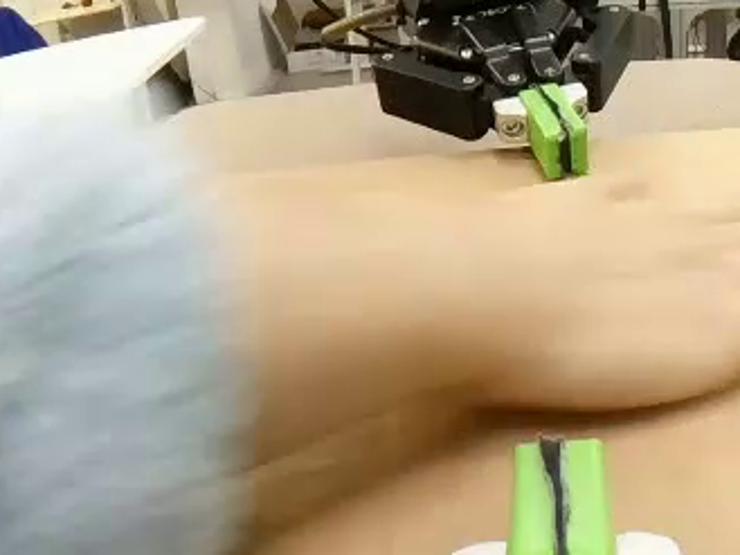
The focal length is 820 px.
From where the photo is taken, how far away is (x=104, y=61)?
1174mm

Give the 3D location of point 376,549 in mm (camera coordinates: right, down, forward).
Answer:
(0, 58, 168)

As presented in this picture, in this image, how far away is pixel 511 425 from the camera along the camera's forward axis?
0.193 meters

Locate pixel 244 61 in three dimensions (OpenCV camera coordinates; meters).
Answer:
(-0.666, -1.095, 4.057)

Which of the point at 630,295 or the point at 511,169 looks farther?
the point at 511,169

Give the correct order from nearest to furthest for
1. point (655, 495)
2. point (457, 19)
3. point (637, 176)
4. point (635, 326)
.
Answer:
point (655, 495) < point (635, 326) < point (637, 176) < point (457, 19)

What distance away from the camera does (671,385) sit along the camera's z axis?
185 millimetres

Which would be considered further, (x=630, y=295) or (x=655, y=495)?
(x=630, y=295)

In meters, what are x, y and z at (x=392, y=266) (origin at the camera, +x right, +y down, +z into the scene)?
(0.005, -0.002, 0.176)

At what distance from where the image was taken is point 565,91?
0.319 m

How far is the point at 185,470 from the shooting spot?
0.431 feet

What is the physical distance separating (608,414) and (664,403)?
0.015m

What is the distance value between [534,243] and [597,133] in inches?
18.03

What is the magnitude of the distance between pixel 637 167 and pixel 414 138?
0.354 metres

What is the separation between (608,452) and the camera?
17.9 centimetres

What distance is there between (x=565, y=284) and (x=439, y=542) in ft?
0.227

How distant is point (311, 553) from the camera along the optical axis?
0.169m

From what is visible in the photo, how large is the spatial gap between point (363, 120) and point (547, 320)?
0.546 meters

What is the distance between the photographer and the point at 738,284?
200 millimetres

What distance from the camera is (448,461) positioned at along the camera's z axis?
18.7 cm

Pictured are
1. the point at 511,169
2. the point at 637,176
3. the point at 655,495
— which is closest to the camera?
the point at 655,495

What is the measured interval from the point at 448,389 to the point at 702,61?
2.258ft

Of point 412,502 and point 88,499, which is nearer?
point 88,499
